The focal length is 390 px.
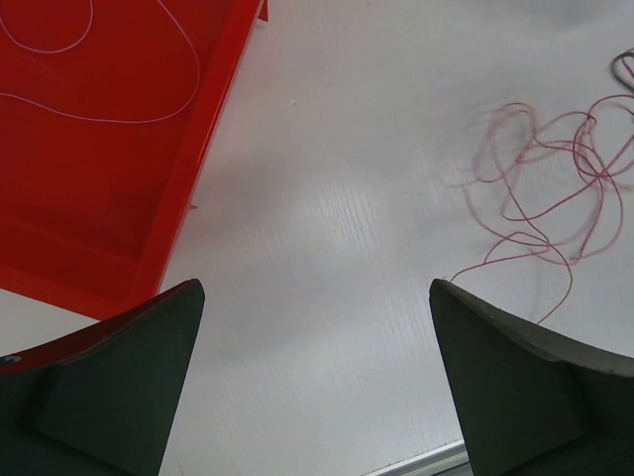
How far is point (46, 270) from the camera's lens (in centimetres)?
23.1

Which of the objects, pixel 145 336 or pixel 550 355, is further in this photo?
pixel 145 336

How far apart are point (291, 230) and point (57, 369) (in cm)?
23.6

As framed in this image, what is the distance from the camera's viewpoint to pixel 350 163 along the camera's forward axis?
298 mm

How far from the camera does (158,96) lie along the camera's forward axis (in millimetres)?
280

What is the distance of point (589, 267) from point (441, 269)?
0.424 feet

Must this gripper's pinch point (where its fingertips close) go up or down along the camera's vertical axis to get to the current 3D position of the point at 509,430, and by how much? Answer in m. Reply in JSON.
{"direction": "down", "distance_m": 0.025}

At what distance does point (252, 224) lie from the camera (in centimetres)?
29.9

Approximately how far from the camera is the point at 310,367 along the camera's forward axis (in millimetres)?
311

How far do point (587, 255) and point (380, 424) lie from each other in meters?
0.224

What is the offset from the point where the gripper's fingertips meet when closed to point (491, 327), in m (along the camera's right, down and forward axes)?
(0.049, 0.003, -0.054)

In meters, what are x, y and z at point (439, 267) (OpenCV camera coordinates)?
(0.108, 0.014, 0.307)

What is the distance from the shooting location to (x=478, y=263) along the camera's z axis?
1.009ft

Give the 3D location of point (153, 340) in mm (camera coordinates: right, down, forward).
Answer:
(-42, 25, 107)

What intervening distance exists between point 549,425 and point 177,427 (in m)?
0.306

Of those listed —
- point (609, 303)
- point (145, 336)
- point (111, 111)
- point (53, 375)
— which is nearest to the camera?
point (53, 375)

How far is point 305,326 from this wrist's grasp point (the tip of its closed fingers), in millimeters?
165

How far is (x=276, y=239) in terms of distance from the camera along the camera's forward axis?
30.1 centimetres

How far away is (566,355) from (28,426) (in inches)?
3.84

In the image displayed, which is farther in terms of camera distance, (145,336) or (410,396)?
(410,396)

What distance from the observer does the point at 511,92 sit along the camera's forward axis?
298 mm

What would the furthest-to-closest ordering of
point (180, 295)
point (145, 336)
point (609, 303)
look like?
point (609, 303), point (180, 295), point (145, 336)

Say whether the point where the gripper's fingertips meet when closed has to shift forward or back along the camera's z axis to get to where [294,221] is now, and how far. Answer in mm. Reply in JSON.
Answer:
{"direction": "forward", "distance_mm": 151}

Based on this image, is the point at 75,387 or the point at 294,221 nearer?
the point at 75,387

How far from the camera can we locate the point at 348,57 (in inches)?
11.44

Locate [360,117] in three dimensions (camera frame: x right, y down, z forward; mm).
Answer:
(42, -102, 295)

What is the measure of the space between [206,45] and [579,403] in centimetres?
30.1
